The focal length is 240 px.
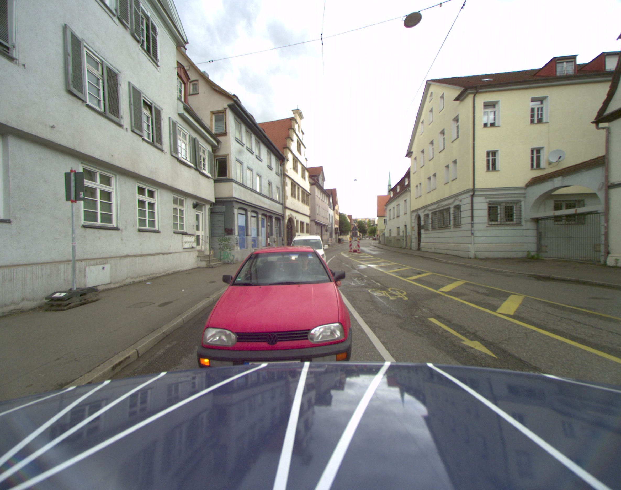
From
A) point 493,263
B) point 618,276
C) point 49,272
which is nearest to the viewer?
point 49,272

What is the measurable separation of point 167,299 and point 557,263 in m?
18.3

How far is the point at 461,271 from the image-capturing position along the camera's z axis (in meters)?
11.7

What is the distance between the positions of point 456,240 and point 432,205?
5252 millimetres

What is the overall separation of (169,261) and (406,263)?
12830 mm

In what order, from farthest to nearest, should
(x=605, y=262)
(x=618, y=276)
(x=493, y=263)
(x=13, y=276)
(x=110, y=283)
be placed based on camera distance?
(x=493, y=263) → (x=605, y=262) → (x=618, y=276) → (x=110, y=283) → (x=13, y=276)

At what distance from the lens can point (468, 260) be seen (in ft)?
51.4

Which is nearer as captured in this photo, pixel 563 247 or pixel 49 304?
pixel 49 304

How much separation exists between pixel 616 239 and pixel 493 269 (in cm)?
457

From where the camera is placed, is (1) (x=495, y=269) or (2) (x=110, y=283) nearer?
(2) (x=110, y=283)

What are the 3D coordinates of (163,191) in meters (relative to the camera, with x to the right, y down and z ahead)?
(-5.84, -2.11, 9.35)

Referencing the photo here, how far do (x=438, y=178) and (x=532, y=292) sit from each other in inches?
612

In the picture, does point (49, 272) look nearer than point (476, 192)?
Yes

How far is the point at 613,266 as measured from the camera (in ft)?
34.2

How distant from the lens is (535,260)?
14.6 metres

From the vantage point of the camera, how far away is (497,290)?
735 centimetres

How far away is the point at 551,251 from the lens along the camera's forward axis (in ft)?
49.9

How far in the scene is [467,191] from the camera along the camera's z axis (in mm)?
15953

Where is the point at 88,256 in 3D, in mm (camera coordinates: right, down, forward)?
(-5859, 291, 6205)

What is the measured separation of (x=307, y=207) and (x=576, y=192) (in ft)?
80.2

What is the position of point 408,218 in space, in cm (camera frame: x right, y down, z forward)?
(1168, -317, 2865)

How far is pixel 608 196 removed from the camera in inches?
420

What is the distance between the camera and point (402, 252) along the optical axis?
78.4 feet
